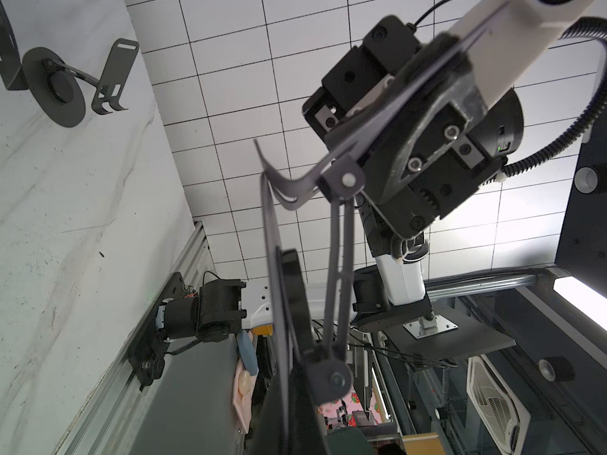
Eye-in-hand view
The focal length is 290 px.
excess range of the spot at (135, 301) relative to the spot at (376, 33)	27.3 cm
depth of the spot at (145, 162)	51.5 cm
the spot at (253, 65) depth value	60.7 cm
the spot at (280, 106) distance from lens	64.5 cm
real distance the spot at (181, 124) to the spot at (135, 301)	39.3 cm
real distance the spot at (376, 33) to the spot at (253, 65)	52.6 cm
